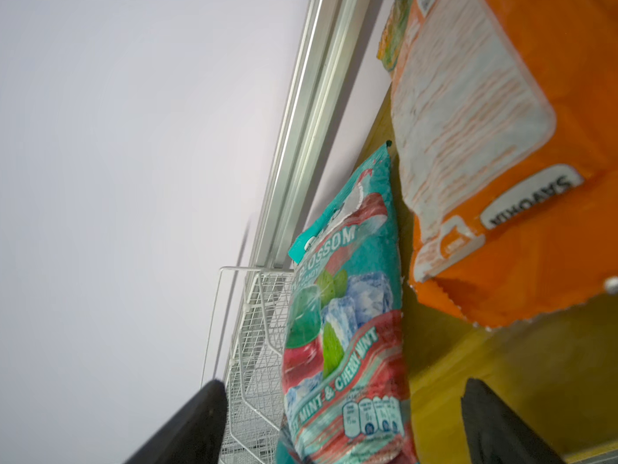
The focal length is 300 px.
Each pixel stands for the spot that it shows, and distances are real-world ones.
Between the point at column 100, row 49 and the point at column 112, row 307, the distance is 27.6 cm.
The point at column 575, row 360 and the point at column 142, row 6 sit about 26.2 cm from each other.
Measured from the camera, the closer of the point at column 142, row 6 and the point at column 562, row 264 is the point at column 562, row 264.
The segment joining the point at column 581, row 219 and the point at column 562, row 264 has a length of 1.0 cm.
